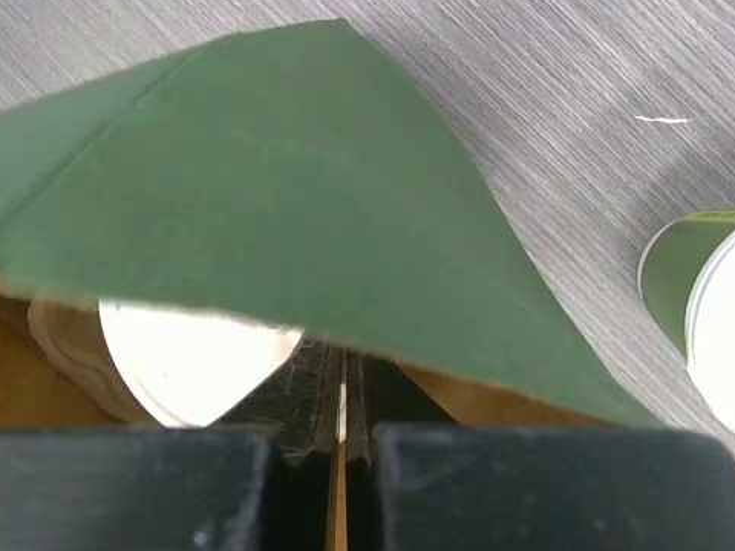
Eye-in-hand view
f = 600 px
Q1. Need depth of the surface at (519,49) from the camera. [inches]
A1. 11.3in

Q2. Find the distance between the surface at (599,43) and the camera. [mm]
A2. 283mm

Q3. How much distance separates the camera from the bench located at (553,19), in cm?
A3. 28.3cm

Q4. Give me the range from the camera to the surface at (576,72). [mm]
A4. 286mm

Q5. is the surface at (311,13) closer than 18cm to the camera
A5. no

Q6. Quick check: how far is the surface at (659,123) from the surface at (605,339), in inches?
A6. 4.3in

